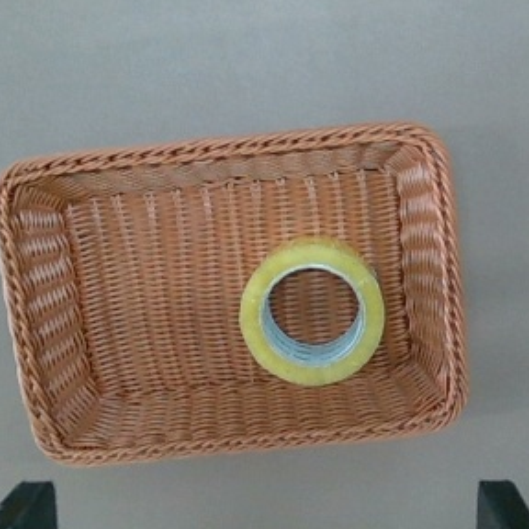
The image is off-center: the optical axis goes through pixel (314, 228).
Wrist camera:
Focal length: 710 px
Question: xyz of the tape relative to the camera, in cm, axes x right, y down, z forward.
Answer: (-1.3, 10.6, 56.4)

